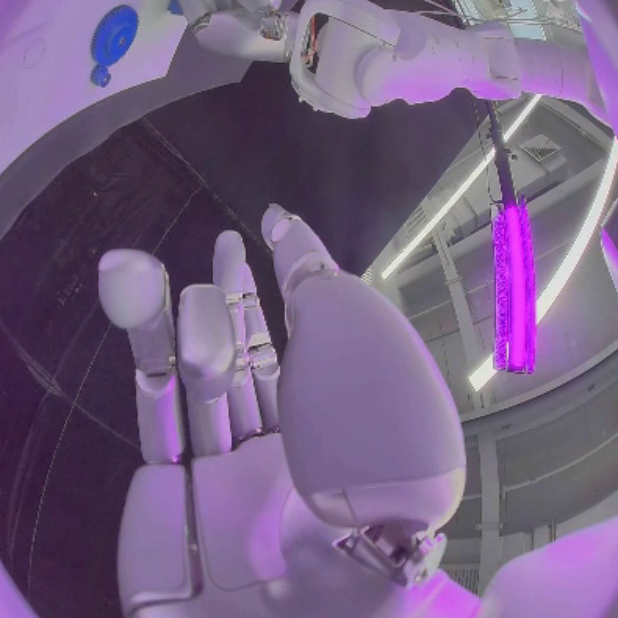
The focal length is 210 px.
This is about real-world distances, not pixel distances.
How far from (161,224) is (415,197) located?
134.7 centimetres

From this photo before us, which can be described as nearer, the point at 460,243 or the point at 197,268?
the point at 197,268

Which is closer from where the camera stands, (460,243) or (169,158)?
(169,158)

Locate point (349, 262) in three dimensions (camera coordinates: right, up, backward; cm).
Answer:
(25.6, 23.5, -129.3)

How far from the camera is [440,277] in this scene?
8.513ft

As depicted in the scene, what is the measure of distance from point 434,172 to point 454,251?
200.4 cm

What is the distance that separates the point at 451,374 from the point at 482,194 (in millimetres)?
2110

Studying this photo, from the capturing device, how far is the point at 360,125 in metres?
0.851

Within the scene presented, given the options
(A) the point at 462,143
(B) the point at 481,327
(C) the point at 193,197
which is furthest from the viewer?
(B) the point at 481,327

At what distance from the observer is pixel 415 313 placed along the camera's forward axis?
2.799m

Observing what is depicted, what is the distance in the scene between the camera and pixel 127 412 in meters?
0.497

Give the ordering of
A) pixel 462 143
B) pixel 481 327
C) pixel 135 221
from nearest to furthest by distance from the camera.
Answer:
pixel 135 221 < pixel 462 143 < pixel 481 327

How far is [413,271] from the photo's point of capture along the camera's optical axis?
9.335 ft

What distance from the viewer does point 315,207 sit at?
1.029m

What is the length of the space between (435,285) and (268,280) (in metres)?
2.570

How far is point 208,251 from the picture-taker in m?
0.774

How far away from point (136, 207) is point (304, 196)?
74.0cm

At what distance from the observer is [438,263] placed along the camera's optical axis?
8.530 ft

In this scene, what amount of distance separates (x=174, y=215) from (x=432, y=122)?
1.377m

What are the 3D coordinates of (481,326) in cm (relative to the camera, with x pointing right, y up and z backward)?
(221.9, -18.3, -219.7)

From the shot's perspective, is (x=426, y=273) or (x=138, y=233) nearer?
(x=138, y=233)

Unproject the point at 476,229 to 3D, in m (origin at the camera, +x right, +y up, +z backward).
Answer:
(2.494, 0.936, -2.481)

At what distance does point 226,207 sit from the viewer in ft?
2.827
